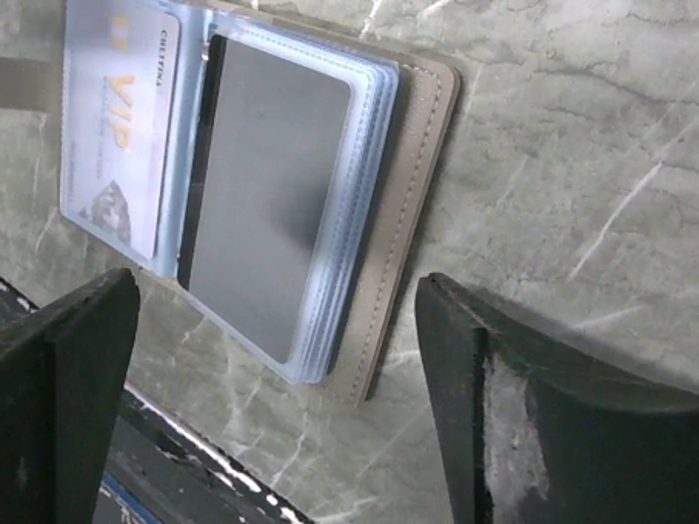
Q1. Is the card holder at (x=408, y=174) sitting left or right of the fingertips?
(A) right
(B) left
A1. A

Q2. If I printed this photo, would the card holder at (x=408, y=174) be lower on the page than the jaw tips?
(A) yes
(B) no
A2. B

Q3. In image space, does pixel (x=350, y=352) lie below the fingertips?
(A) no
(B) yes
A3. B

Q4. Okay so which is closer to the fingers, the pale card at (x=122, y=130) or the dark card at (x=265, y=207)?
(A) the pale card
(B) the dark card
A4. B

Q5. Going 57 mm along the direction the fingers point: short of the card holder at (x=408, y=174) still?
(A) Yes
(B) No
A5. B

